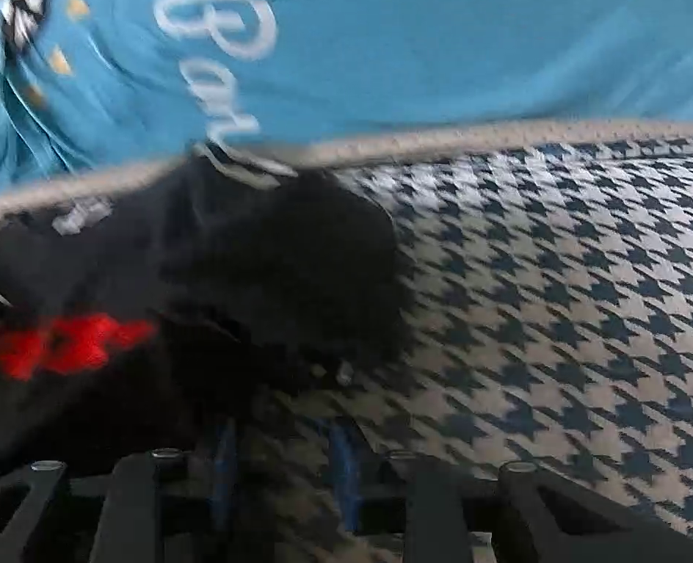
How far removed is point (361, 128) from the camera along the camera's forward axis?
36.1 cm

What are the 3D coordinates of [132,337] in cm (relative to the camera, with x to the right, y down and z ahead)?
(-10.6, 2.8, 25.7)

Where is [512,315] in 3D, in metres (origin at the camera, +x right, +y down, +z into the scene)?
(0.076, 0.015, 0.243)

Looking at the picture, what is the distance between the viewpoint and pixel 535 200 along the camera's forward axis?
0.981ft

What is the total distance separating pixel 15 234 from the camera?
0.34 m

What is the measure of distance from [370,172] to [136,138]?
0.18 meters

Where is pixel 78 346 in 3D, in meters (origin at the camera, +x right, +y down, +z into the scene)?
(-0.138, 0.033, 0.258)

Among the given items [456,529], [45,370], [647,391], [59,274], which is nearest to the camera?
[456,529]

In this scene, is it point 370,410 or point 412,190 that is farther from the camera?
point 412,190

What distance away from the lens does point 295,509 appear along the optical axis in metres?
0.19

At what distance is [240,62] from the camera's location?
347 mm

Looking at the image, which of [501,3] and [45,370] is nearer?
[45,370]

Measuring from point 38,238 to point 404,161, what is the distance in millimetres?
251

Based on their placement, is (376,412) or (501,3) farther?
(501,3)

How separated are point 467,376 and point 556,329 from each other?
0.160ft

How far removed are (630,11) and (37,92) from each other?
443mm

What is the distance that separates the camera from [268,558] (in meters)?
0.18

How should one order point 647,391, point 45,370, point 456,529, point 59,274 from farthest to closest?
1. point 59,274
2. point 45,370
3. point 647,391
4. point 456,529

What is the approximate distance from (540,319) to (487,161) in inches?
5.47

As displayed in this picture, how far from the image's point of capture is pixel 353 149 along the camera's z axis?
35.4 cm

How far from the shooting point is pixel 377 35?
1.092 ft

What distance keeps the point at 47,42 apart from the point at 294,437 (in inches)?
13.75

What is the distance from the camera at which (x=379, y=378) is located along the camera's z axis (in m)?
0.23
